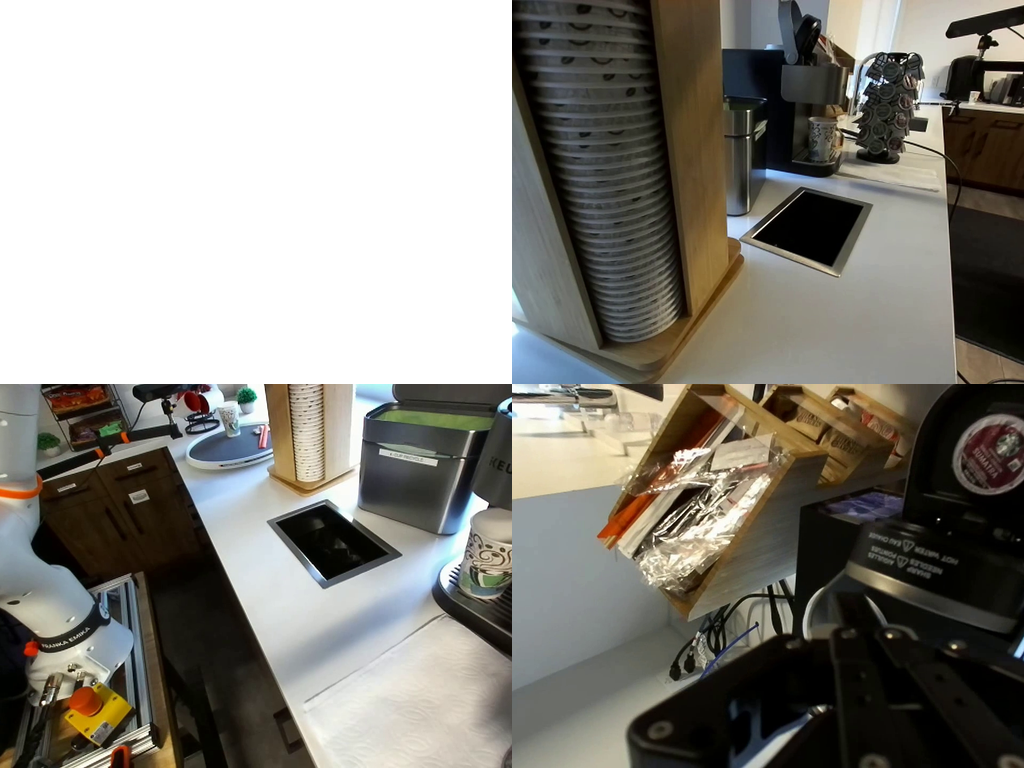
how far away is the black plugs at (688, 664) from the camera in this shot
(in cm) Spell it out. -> Ninety-six centimetres
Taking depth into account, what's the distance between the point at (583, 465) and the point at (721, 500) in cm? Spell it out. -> Sixty-four centimetres
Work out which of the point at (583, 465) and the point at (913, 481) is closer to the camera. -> The point at (913, 481)
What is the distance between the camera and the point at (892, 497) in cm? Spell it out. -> Forty centimetres
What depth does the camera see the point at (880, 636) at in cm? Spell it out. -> Thirteen centimetres
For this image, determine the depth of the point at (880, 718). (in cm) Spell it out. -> Eight centimetres
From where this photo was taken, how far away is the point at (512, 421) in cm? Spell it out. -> One hundred twelve centimetres
